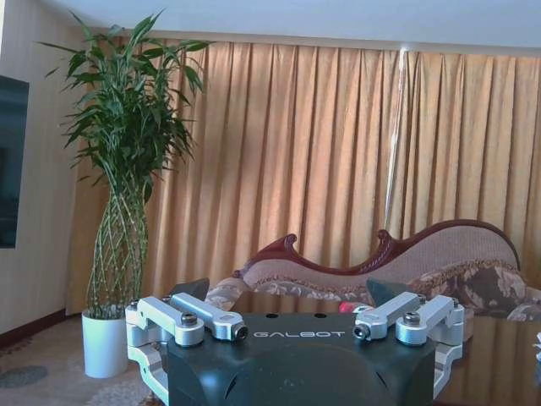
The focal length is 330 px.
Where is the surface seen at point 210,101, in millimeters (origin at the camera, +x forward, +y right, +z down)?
(2638, -488, -842)

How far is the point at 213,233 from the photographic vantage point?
2.649m

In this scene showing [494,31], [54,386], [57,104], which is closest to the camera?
[54,386]

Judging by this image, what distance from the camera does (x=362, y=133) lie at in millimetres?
2550

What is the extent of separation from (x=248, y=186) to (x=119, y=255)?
1.060 metres

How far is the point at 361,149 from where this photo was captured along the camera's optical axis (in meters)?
2.548

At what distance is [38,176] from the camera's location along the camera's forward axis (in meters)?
2.300

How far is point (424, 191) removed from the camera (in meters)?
2.537

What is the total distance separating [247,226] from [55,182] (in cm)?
146.7

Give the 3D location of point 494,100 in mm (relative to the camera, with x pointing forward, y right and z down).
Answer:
(2517, 1698, -816)

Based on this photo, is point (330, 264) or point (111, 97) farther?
point (330, 264)

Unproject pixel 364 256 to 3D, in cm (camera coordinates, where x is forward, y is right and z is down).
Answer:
(248.5, 69.6, 37.0)

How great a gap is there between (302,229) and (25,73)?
7.029 feet

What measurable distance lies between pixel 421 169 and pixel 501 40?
0.963m

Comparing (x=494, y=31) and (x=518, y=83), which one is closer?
(x=494, y=31)

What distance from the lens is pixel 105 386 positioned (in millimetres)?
1796

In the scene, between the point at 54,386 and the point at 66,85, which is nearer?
the point at 54,386

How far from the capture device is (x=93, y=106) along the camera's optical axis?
1.787 m

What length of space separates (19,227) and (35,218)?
0.137 meters

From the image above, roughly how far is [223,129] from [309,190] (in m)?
0.831

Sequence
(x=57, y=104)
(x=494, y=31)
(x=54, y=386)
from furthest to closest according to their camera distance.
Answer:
1. (x=57, y=104)
2. (x=494, y=31)
3. (x=54, y=386)

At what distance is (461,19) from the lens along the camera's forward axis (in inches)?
77.08

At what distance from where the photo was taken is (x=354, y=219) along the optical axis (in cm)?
254.5
